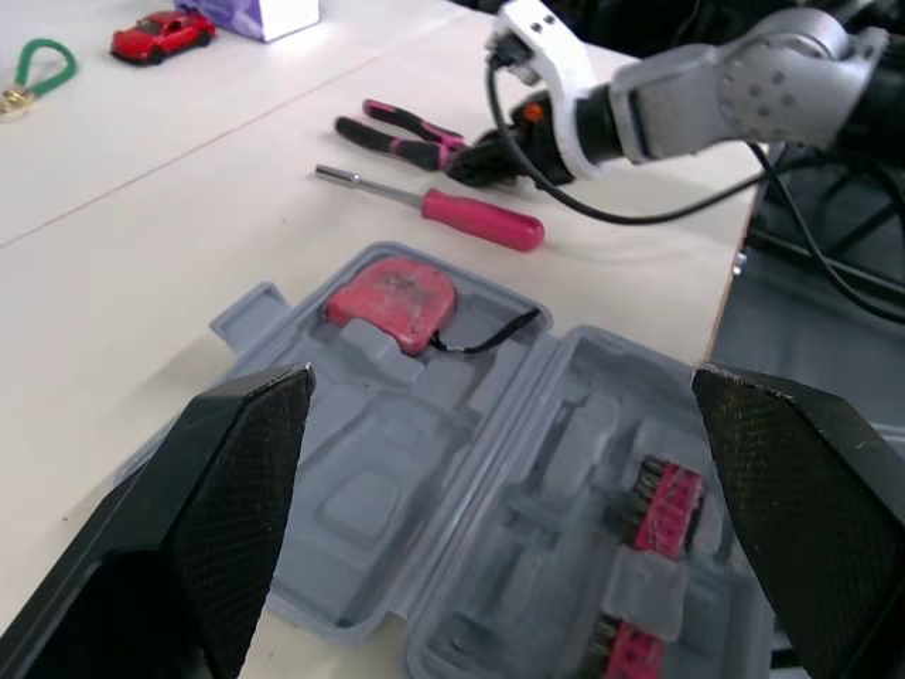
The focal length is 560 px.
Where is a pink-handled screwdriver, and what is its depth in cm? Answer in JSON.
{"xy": [475, 218], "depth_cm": 38.5}
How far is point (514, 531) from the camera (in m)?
0.235
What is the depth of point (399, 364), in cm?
28.4
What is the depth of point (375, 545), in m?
0.223
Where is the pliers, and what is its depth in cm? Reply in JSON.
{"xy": [431, 154], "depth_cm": 43.6}
